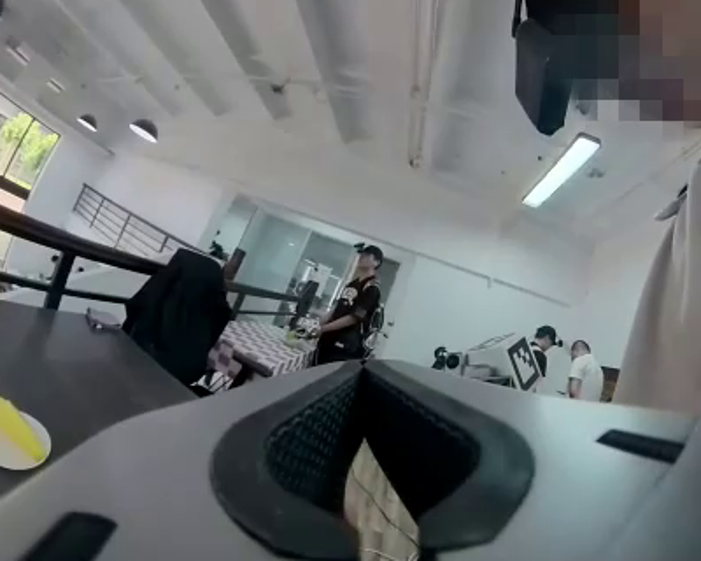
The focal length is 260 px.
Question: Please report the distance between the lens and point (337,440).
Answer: Approximately 0.097 meters.

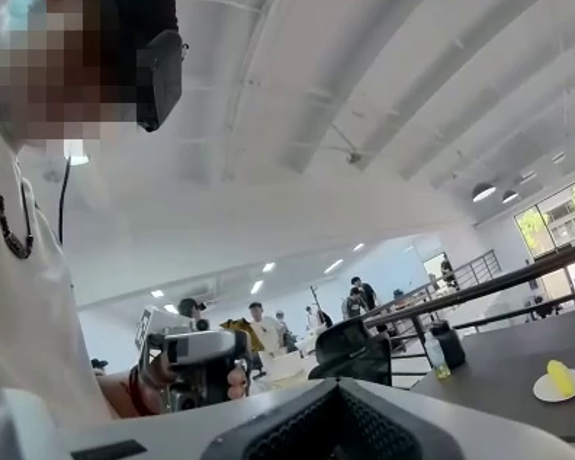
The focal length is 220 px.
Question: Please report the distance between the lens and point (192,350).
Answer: Approximately 0.195 meters.

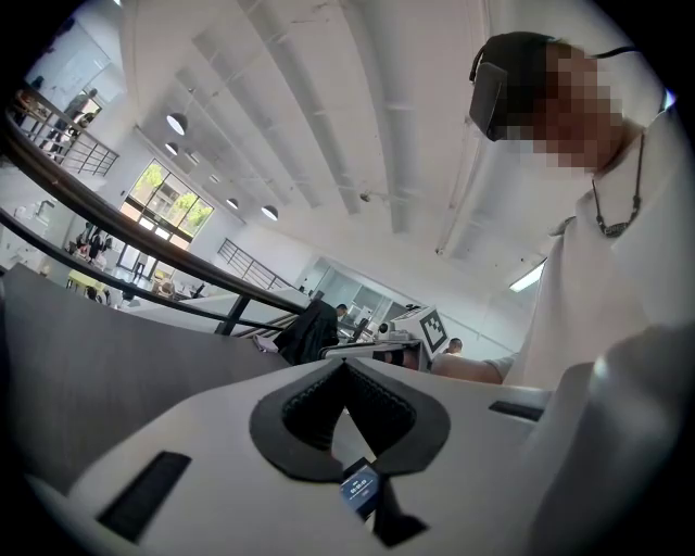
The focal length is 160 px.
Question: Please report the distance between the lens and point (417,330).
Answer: Approximately 0.226 meters.

